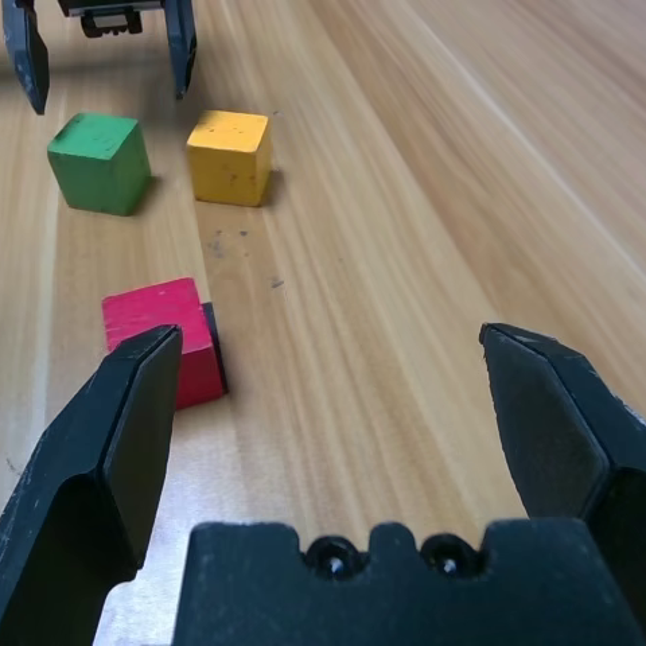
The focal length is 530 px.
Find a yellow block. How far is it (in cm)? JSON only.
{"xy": [232, 141], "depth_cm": 29.2}
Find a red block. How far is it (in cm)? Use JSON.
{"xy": [168, 303], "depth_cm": 21.8}
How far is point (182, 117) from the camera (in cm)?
37.8
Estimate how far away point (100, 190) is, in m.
0.302
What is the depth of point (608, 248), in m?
0.292
